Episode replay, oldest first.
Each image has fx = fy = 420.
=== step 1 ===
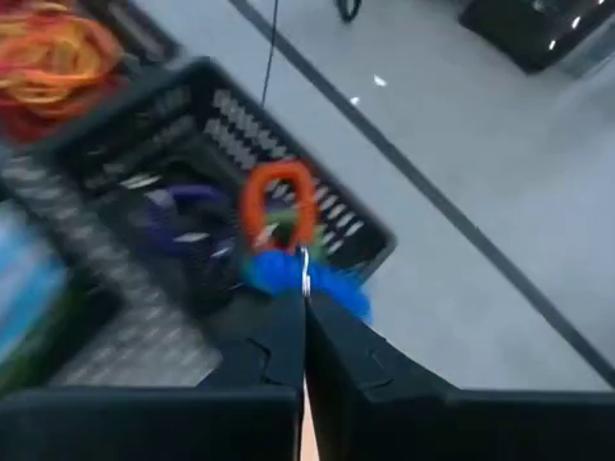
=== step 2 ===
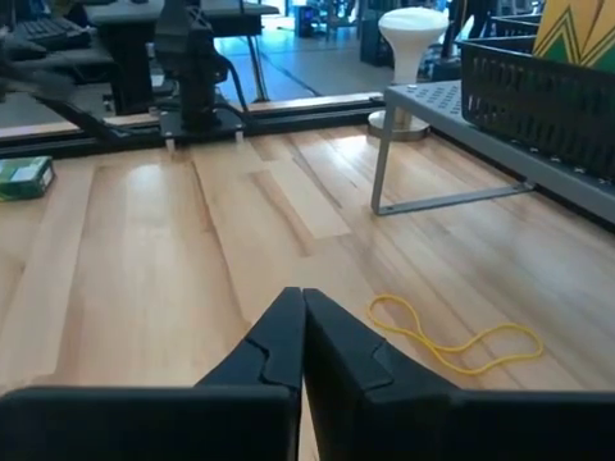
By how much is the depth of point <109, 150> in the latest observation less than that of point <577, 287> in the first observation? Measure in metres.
1.02 meters

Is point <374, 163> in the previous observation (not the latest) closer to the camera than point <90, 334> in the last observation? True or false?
false

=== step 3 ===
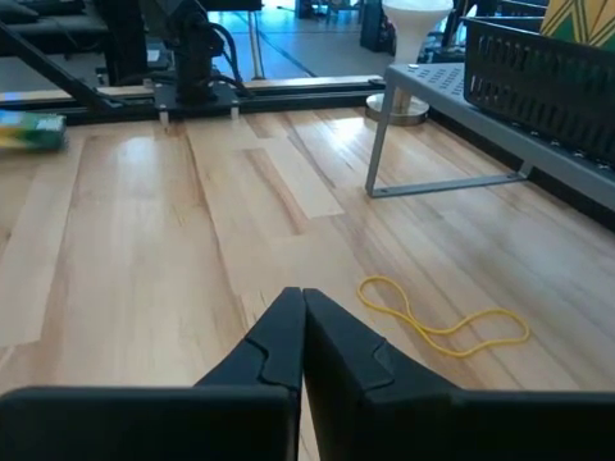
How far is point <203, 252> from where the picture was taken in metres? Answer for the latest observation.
0.36 meters

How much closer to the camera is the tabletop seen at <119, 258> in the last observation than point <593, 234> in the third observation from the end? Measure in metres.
1.42 meters

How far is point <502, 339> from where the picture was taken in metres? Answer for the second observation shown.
0.32 meters

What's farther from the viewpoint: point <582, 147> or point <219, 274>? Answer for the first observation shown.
point <582, 147>

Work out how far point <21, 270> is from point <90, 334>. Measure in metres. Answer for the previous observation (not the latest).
0.12 meters

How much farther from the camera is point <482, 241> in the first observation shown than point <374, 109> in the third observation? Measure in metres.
0.90 meters

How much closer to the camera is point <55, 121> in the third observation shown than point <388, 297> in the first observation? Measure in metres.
0.87 meters

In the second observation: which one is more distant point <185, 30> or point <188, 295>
point <185, 30>

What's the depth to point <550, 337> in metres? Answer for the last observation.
0.32 meters

